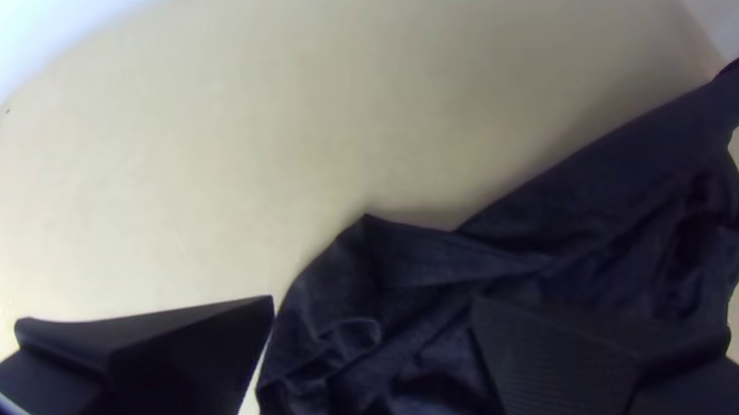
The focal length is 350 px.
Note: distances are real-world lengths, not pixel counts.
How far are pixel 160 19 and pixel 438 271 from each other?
327 millimetres

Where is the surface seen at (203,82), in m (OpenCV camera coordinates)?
(-0.125, -0.094, 0.226)

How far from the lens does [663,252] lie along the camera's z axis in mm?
176

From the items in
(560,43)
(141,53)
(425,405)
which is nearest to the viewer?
(425,405)

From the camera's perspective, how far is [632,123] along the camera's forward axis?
0.22 m

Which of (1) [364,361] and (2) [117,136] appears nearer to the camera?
(1) [364,361]

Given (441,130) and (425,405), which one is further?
(441,130)

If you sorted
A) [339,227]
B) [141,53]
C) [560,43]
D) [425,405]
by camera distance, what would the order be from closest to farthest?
1. [425,405]
2. [339,227]
3. [141,53]
4. [560,43]

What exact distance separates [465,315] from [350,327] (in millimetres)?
61

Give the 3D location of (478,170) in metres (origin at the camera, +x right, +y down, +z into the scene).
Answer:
(0.071, -0.024, 0.218)

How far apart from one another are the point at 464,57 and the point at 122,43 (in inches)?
12.32

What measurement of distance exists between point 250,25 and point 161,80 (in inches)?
3.37

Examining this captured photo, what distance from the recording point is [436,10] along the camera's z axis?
27.0 centimetres

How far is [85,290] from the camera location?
170mm

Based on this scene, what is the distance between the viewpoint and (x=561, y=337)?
2.42 inches

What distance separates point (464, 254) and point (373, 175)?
2.87 inches

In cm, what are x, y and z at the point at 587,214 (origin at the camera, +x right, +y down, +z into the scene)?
(13.5, 0.3, 18.4)

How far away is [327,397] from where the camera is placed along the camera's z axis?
15.5 cm

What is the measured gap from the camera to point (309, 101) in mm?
225

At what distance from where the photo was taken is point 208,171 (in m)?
0.20

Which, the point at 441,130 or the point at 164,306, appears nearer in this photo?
the point at 164,306

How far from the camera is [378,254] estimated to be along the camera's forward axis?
18.5 centimetres

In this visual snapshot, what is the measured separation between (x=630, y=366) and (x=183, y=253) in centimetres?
21.2
